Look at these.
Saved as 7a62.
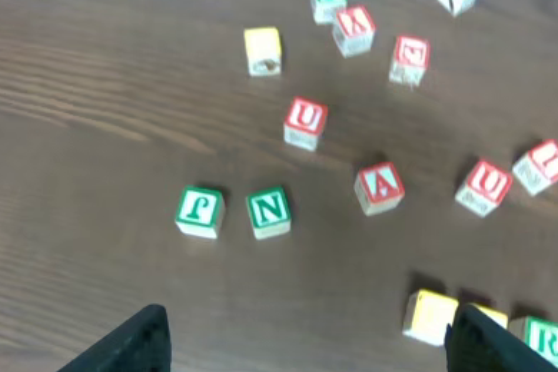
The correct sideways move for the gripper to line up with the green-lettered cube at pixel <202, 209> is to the left.
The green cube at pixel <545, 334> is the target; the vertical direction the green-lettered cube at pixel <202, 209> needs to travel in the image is down.
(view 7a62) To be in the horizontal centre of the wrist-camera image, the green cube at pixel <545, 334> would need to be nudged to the left.
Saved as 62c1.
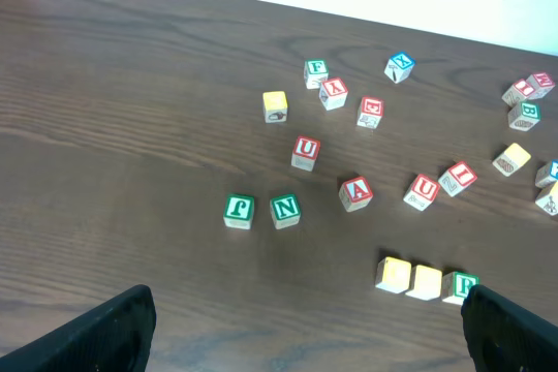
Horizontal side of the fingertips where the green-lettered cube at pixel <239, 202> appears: left
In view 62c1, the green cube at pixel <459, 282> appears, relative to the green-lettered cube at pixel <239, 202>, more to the right.
